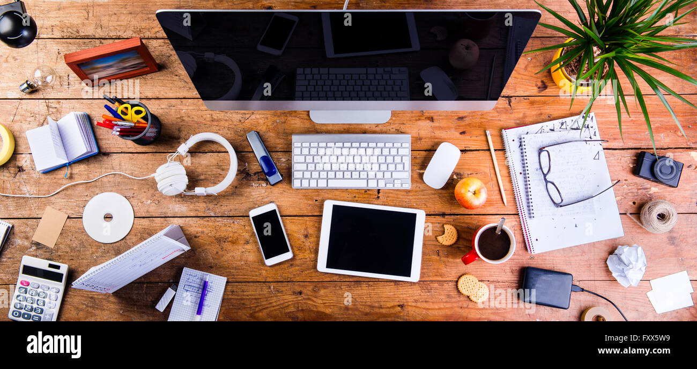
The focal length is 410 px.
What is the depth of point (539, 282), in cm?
93.6
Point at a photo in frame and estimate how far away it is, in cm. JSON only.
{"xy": [112, 60], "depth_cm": 93.1}
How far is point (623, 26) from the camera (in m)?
0.793
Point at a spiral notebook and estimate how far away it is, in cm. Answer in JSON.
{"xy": [569, 162], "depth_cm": 95.2}
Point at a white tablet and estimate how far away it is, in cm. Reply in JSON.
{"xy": [371, 240], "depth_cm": 94.1}
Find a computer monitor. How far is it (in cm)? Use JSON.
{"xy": [349, 60], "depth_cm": 81.8}
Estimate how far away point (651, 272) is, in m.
0.951
